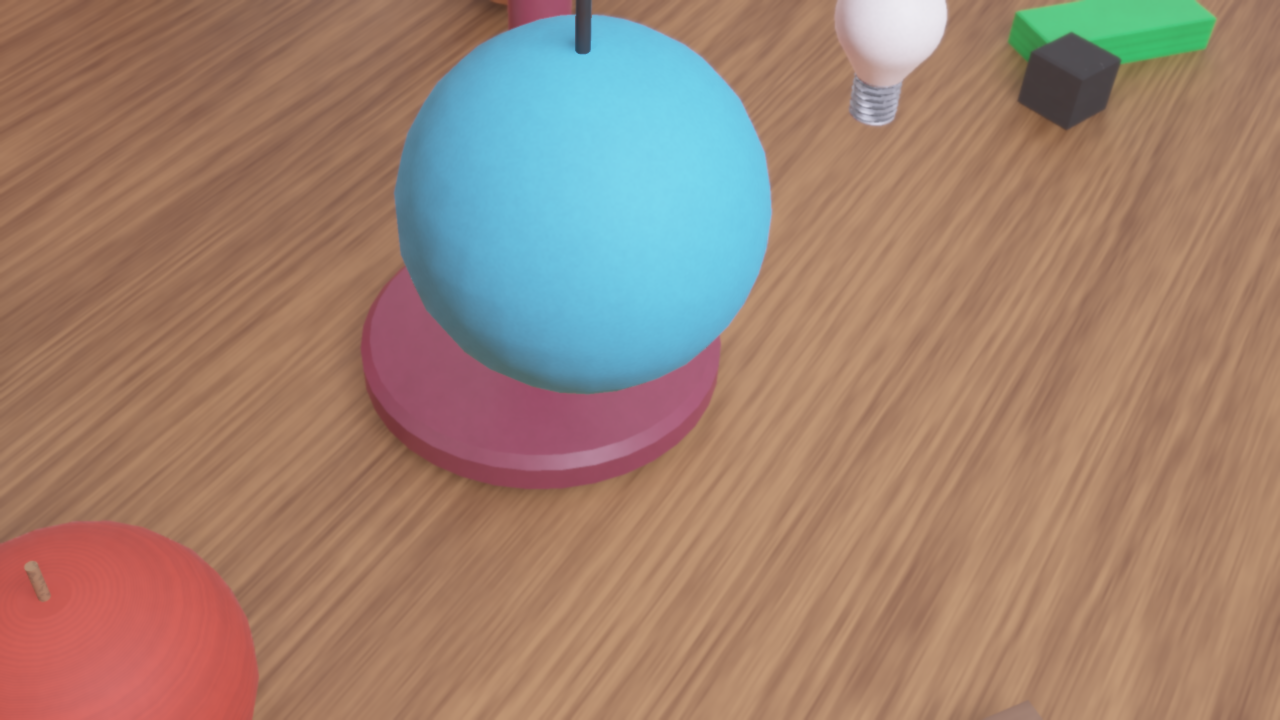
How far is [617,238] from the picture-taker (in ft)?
0.707

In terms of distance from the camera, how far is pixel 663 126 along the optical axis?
218 mm

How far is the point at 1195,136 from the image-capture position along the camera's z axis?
53.4cm

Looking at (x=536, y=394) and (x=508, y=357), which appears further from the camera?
(x=536, y=394)

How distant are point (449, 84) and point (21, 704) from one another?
0.485ft

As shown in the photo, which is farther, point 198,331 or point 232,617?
point 198,331

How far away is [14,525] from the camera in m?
0.376

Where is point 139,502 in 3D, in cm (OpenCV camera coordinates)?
(-13.9, 4.0, 38.3)

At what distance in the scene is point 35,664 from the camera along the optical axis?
270mm

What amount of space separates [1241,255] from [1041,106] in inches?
3.86

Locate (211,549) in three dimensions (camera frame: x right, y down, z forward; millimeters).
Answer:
(-116, 51, 373)

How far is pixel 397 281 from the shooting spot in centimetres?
43.3

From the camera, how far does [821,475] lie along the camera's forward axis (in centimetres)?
40.1

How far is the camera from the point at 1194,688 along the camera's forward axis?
35.5 centimetres

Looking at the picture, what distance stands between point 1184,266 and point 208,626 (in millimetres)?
347

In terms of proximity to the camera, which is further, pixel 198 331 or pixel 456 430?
pixel 198 331

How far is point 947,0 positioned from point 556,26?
411 mm
